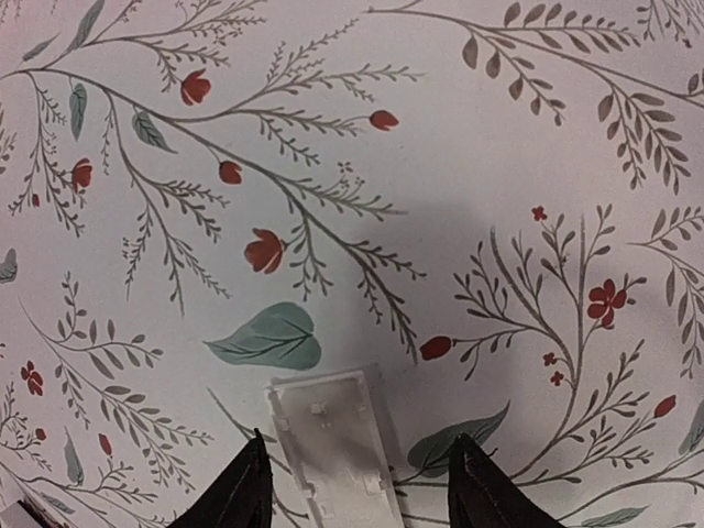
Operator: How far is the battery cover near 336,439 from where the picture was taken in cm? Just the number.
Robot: 10
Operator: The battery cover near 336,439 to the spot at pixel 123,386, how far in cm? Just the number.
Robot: 8
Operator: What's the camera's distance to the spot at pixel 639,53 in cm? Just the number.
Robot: 8
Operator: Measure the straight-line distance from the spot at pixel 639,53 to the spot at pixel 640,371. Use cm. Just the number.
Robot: 10
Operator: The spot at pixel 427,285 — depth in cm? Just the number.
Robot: 9
